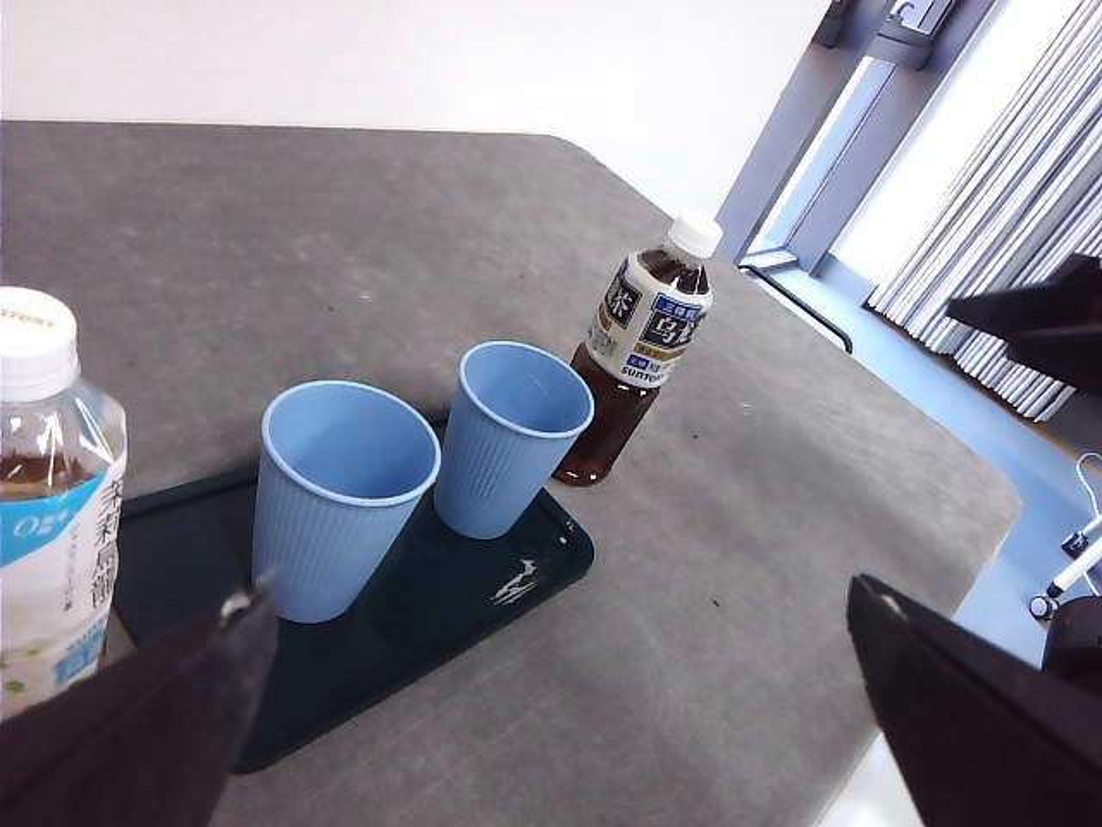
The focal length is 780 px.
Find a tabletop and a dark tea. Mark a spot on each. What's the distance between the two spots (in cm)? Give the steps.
Tabletop: at (345, 243), depth ≈ 71.7 cm
Dark tea: at (641, 366), depth ≈ 51.9 cm
Gap across the image ≈ 28.0 cm
Depth gap = 71.7 − 51.9 = 19.8 cm
Total distance = √(gap across the image² + depth gap²) = √(28.0² + 19.8²) = 34.3 cm
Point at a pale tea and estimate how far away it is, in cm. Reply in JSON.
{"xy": [52, 500], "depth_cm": 22.1}
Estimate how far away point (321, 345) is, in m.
0.59
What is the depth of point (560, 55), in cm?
107.8
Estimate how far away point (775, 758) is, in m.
0.47
